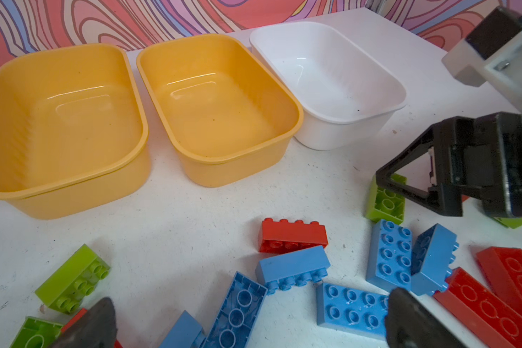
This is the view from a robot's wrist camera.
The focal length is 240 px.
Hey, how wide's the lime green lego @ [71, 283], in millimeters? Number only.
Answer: 33
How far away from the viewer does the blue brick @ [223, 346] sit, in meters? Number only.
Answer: 0.189
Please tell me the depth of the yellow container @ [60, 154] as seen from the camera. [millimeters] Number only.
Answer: 315
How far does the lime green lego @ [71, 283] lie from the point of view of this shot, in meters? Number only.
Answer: 0.203
